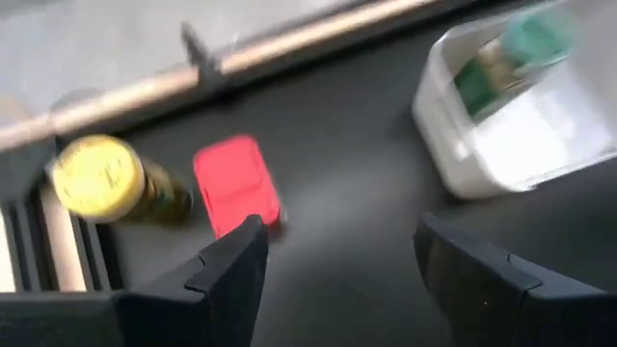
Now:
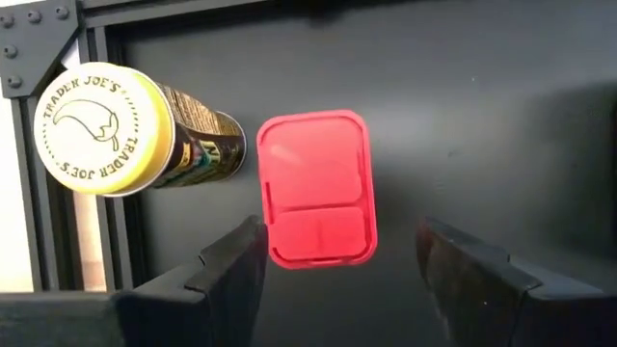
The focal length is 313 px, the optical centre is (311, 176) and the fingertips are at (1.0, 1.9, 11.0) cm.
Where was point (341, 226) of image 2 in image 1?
[253, 197]
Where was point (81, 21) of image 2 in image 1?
[57, 148]
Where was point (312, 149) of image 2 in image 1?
[226, 159]
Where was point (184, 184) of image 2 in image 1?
[153, 220]
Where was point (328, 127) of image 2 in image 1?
[233, 146]
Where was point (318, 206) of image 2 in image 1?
[237, 191]
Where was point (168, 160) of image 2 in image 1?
[142, 192]
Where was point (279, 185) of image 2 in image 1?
[210, 184]
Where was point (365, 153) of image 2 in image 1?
[258, 154]
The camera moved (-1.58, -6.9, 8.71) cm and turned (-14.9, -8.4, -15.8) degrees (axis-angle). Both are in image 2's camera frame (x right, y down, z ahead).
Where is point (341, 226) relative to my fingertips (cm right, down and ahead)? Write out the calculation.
In image 1: (253, 197)
Lens distortion: small
Corrected for the turn = (253, 197) rotated by (14.9, 8.4, 15.8) degrees = (306, 106)
Disparity in y = 106 - 226 = -120 px
Pixels from centre = 106 - 176 = -70 px
Depth = (focal length · move down - pixels from centre · move ahead) / disparity = (313 · (-6.9) - (-70) · 8.71) / (-120) = (-2159.7 - (-609.7)) / (-120) = -1550 / (-120) = 12.9 cm
Right of the camera = (x - centre x) · depth / focal length = (341 - 311) · 12.9 / 313 = 1.2 cm
Down from the camera = (y - centre y) · depth / focal length = (226 - 176) · 12.9 / 313 = 2.1 cm
From the fingertips = (right, down, depth) - fingertips = (1.2, 2.1, 12.9) - (1.0, 1.9, 11.0) = (0.2, 0.2, 1.9) cm
Would the fingertips close on that exact spot? no
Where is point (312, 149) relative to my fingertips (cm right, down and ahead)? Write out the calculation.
In image 1: (226, 159)
Lens distortion: small
Corrected for the turn = (226, 159) rotated by (14.9, 8.4, 15.8) degrees = (289, 59)
Disparity in y = 59 - 149 = -90 px
Pixels from centre = 59 - 176 = -117 px
Depth = (focal length · move down - pixels from centre · move ahead) / disparity = (313 · (-6.9) - (-117) · 8.71) / (-90) = (-2159.7 - (-1019.07)) / (-90) = -1140.63 / (-90) = 12.7 cm
Right of the camera = (x - centre x) · depth / focal length = (312 - 311) · 12.7 / 313 = 0.0 cm
Down from the camera = (y - centre y) · depth / focal length = (149 - 176) · 12.7 / 313 = -1.1 cm
From the fingertips = (right, down, depth) - fingertips = (0.0, -1.1, 12.7) - (1.0, 1.9, 11.0) = (-1.0, -3.0, 1.7) cm
Would the fingertips close on that exact spot? no
